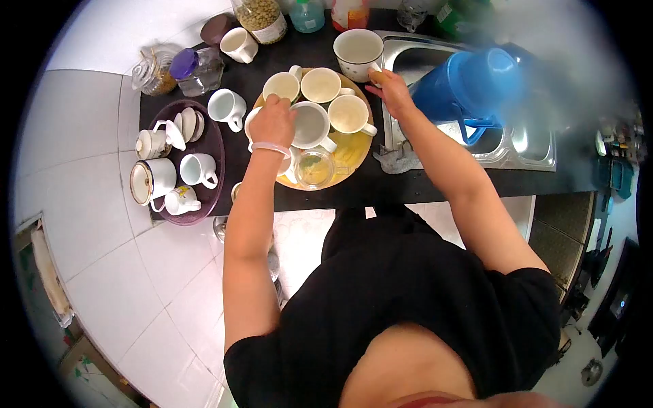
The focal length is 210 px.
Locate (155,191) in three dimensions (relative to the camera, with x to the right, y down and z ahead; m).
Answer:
(-0.502, -0.045, 0.429)

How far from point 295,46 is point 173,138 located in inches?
18.65

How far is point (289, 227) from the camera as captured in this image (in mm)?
1320

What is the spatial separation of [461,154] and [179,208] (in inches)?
25.55

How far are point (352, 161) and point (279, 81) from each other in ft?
0.81

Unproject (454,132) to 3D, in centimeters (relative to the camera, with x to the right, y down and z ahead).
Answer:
(40.3, -25.0, 58.4)

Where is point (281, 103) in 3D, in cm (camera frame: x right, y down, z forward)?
(-9.1, -18.0, 32.1)

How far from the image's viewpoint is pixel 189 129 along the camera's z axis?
1.451 ft

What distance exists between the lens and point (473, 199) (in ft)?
0.83

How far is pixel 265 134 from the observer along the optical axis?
319 millimetres

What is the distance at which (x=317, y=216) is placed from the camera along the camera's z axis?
130.1 cm

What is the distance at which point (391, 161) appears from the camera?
0.45 metres

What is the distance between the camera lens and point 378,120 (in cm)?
46.1

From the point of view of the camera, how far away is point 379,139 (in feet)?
1.56

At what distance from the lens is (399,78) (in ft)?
1.09
